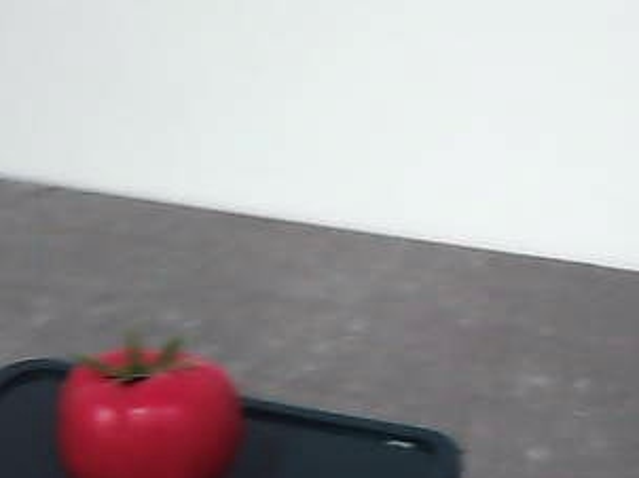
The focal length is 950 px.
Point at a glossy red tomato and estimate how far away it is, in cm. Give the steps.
Location: (144, 440)
Edges: (58, 428), (242, 428)
Size in the image = 242 - 58 = 184 px
Physical size ≈ 7.8 cm
Depth = focal length * physical size / size in the image = 950 * 7.8 / 184 = 40.3 cm
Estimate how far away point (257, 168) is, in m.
0.784
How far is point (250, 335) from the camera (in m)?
0.611
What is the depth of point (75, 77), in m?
0.786
